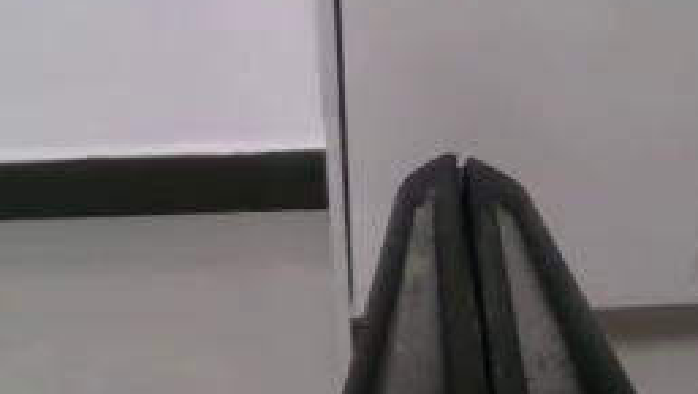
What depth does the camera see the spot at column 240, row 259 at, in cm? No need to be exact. 79 centimetres
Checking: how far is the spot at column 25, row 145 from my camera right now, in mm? 787 millimetres
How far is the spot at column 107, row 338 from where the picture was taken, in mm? 732 millimetres
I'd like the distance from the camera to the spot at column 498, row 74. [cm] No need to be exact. 46 centimetres
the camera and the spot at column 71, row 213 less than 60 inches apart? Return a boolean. true
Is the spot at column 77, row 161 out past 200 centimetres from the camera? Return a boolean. false
